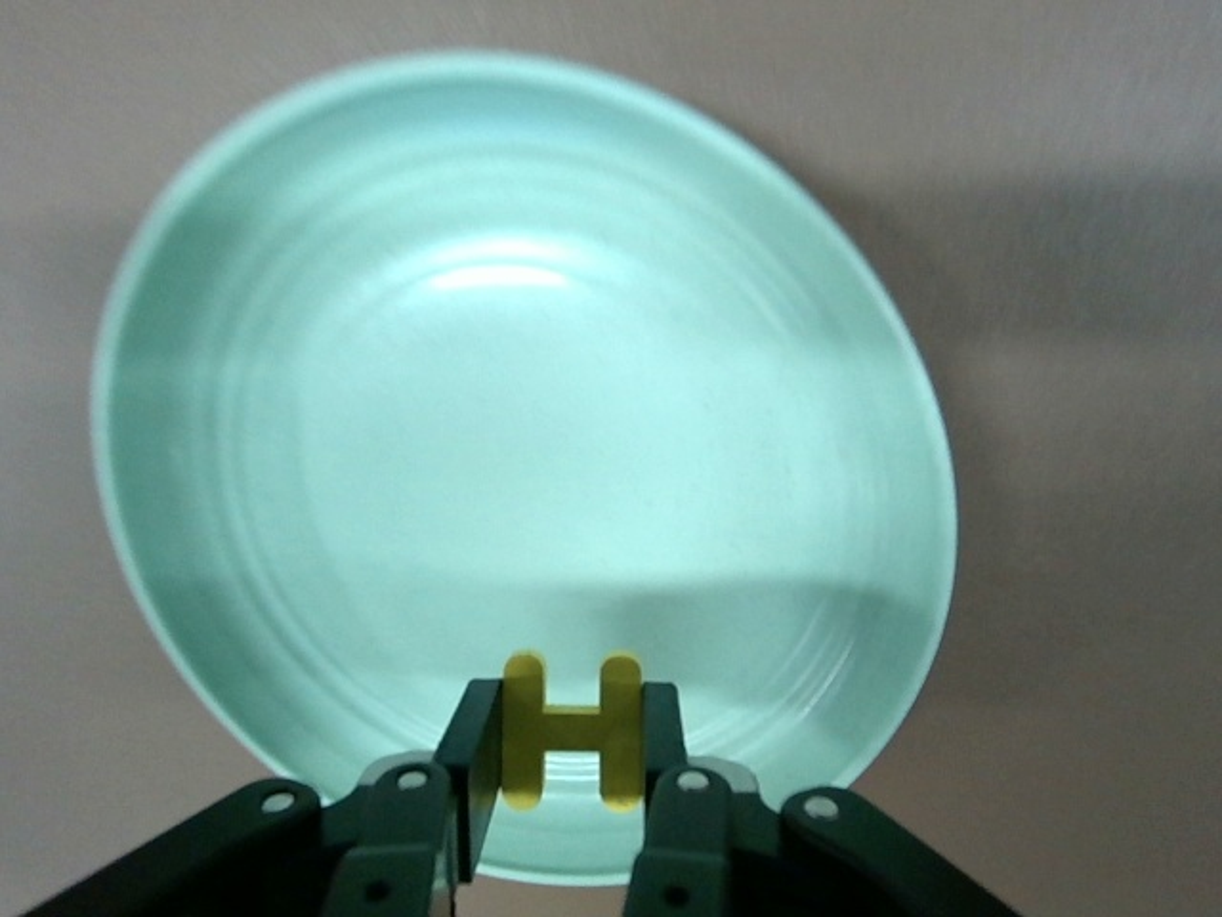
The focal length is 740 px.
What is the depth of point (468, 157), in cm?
15.6
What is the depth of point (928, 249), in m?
0.155
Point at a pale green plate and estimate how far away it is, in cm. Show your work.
Pixel: (489, 362)
Opposite edges: (94, 419), (943, 434)
Size in the image = √((943 - 94)² + (434 - 419)²) = 849 px
Physical size ≈ 18.8 cm
Distance = focal length · physical size / size in the image = 740 · 18.8 / 849 = 16.4 cm
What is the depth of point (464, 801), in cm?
12.5
